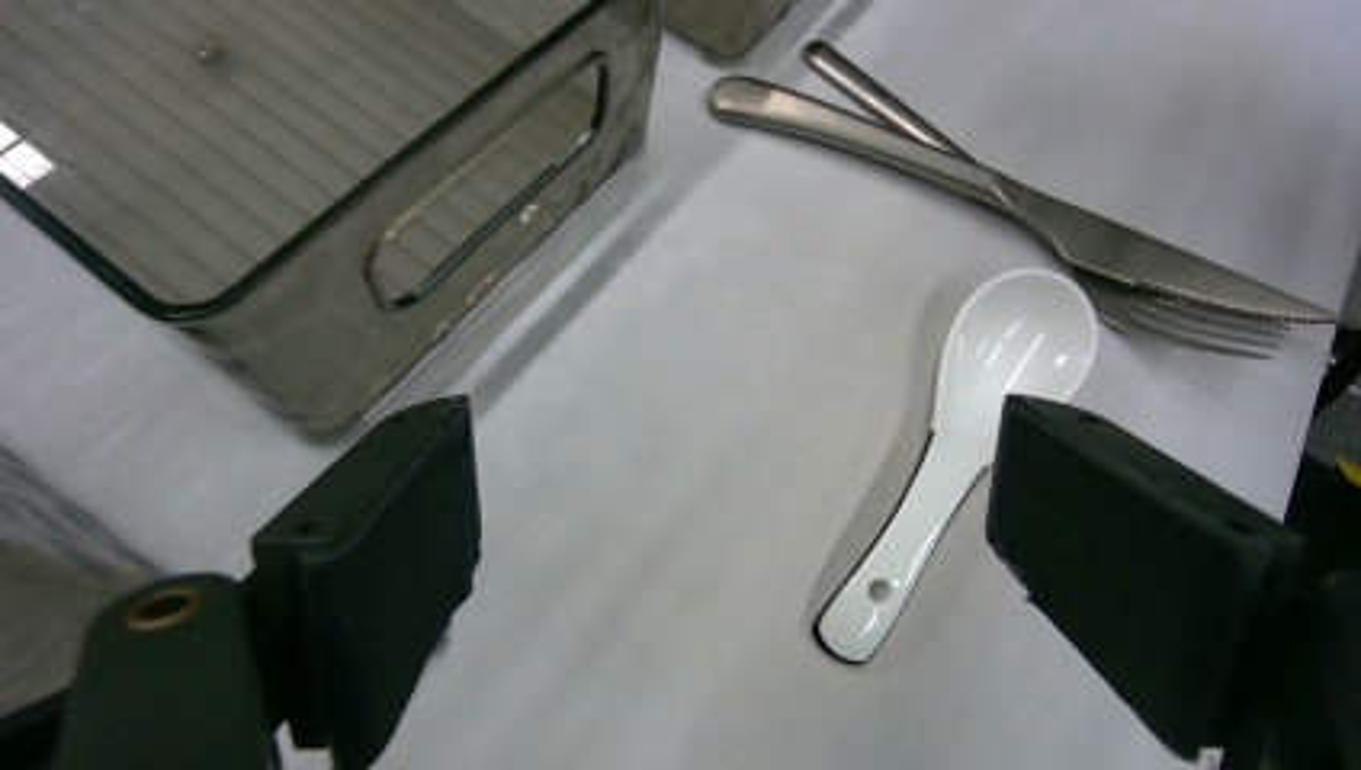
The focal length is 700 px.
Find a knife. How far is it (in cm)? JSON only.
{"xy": [1028, 200], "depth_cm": 24.9}
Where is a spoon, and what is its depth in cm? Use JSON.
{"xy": [964, 434], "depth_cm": 21.7}
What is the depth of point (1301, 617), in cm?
6.0
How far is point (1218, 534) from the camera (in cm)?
6.3
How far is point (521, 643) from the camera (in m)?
0.18
